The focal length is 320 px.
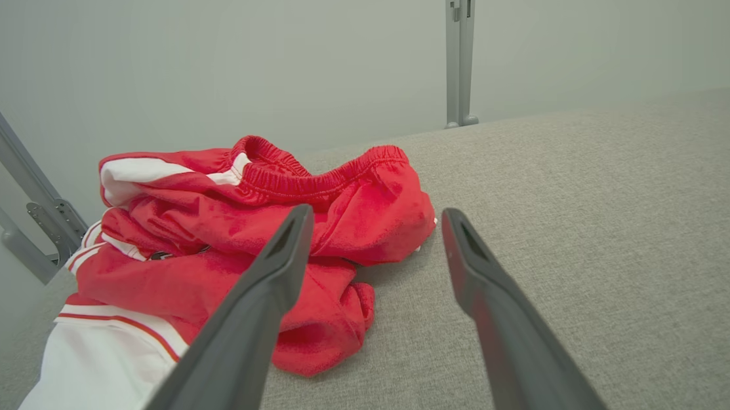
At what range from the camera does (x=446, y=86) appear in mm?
723

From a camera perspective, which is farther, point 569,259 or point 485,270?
point 569,259

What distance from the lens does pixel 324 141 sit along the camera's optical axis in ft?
2.478

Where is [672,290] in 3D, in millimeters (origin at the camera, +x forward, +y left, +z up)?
(196, -198, -55)

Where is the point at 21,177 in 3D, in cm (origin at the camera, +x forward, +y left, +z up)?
(67.0, 75.1, 6.1)

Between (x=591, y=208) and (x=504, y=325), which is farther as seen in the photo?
(x=591, y=208)

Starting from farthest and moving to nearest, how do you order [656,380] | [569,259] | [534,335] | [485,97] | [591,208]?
[485,97]
[591,208]
[569,259]
[656,380]
[534,335]

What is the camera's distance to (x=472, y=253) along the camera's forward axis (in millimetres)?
84

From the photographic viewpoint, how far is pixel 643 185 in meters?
0.275

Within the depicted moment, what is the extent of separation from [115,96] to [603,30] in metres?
1.080

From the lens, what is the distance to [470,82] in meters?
0.736

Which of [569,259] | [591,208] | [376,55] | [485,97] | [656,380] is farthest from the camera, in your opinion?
[485,97]

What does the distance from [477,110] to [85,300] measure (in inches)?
31.11

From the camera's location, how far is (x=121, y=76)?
0.619 m

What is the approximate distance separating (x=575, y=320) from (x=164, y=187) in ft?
0.918

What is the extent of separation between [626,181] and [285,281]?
331 mm

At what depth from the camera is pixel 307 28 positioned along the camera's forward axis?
619mm

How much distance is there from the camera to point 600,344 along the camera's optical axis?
7.09 inches

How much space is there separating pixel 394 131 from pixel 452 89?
16.3cm

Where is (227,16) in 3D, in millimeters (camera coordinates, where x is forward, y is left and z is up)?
(590, 257, 356)

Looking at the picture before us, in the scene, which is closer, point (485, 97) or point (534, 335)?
point (534, 335)

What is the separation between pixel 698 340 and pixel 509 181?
0.578 ft

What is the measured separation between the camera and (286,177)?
231 mm
